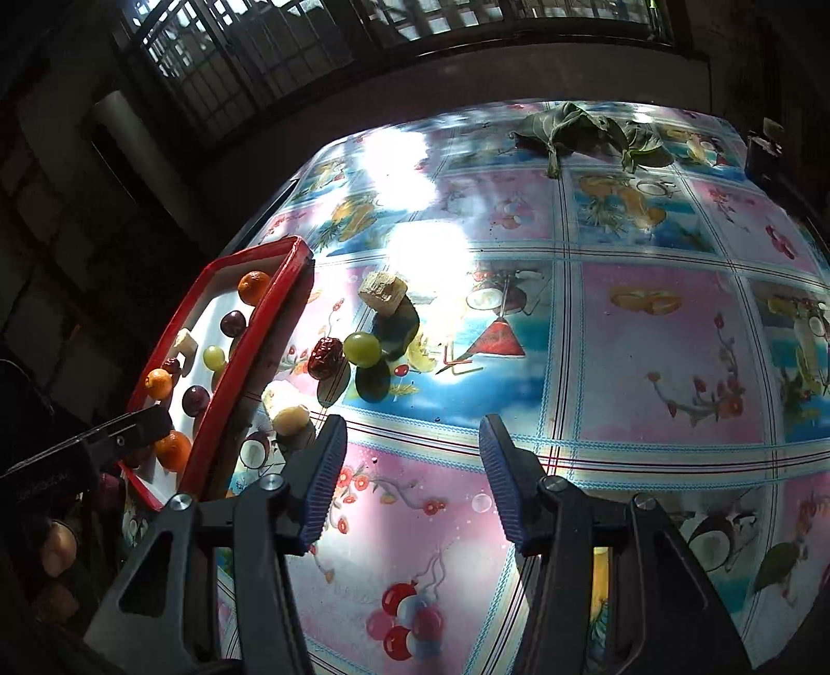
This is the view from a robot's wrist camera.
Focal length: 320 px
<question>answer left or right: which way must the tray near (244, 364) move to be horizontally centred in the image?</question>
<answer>right</answer>
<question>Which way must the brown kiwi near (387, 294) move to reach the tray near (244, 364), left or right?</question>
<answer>left</answer>
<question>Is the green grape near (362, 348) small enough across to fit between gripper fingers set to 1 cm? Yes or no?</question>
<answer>no</answer>
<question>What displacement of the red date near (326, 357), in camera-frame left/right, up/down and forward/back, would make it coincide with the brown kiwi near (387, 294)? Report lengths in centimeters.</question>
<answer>right by 4.1 cm, up by 4.2 cm, forward by 0.3 cm</answer>
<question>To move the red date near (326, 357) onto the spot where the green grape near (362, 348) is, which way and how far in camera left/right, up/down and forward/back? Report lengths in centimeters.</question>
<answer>right by 2.6 cm, up by 0.6 cm, back by 1.0 cm</answer>
